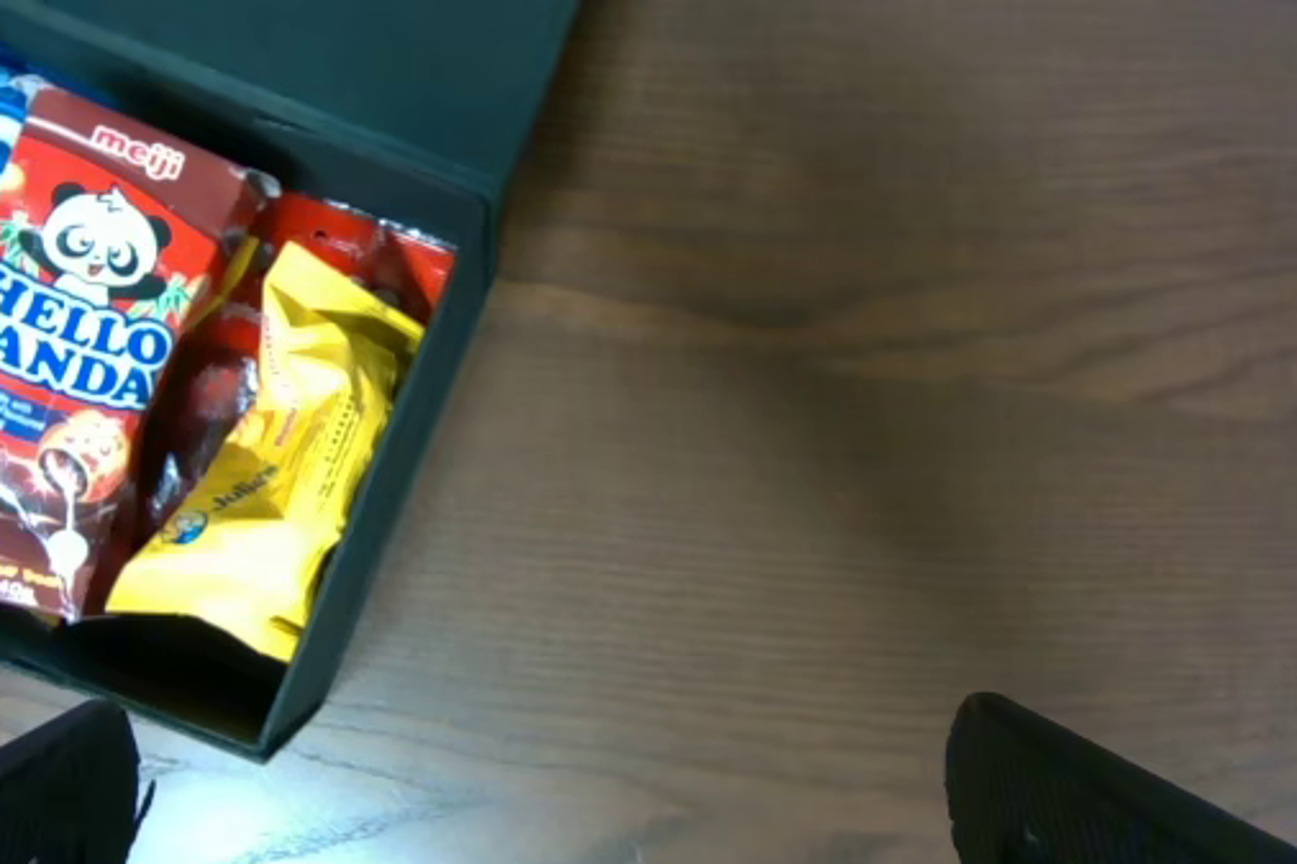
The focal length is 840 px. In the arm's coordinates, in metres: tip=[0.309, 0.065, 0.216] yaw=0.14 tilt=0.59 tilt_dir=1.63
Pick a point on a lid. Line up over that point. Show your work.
Lid: at (413, 78)
Where the gripper would land: (498, 640)
Error right in the image: about -0.031 m
Error up in the image: about 0.176 m
Image right, in the arm's axes = (cos(yaw), sin(yaw)) = (cos(0.14), sin(0.14)) = (0.990, 0.140)
Image up, in the arm's axes = (-sin(yaw), cos(yaw)) = (-0.140, 0.990)
Move = error right * image right + error up * image up = -0.031 * (0.990, 0.140) + 0.176 * (-0.140, 0.990) = (-0.055, 0.170) m
Target = tip + move = (0.309, 0.065) + (-0.055, 0.170) = (0.254, 0.235) m
Length of the move = sqrt((-0.055)^2 + 0.170^2) = 0.179 m
Lined up before moving (within 0.02 m)? 0.179 >= 0.02, so no
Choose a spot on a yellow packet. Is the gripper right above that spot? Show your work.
Yellow packet: at (224, 567)
Where the gripper would land: (498, 640)
Error right in the image: about -0.081 m
Error up in the image: about 0.025 m
Image right, in the arm's axes = (cos(yaw), sin(yaw)) = (cos(0.14), sin(0.14)) = (0.990, 0.140)
Image up, in the arm's axes = (-sin(yaw), cos(yaw)) = (-0.140, 0.990)
Move = error right * image right + error up * image up = -0.081 * (0.990, 0.140) + 0.025 * (-0.140, 0.990) = (-0.084, 0.013) m
Target = tip + move = (0.309, 0.065) + (-0.084, 0.013) = (0.225, 0.078) m
Length of the move = sqrt((-0.084)^2 + 0.013^2) = 0.085 m
Lined up (within 0.02 m)? 0.085 >= 0.02, so no
